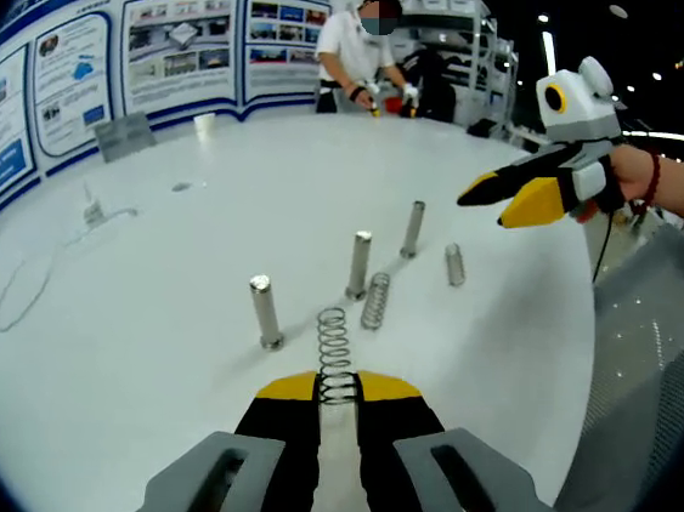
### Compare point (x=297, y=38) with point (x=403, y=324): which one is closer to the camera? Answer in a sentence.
Between point (x=297, y=38) and point (x=403, y=324), the lens is nearest to point (x=403, y=324).

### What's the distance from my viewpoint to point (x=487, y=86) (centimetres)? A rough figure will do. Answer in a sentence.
The image puts point (x=487, y=86) at a depth of 194 cm.

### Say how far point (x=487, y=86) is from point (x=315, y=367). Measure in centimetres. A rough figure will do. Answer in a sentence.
Going straight from point (x=487, y=86) to point (x=315, y=367) covers 299 cm.

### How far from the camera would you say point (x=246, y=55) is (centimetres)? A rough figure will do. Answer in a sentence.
The range from the camera to point (x=246, y=55) is 157 cm.

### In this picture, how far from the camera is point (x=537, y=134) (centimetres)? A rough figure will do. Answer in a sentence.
Measured from the camera, point (x=537, y=134) is 382 cm away.

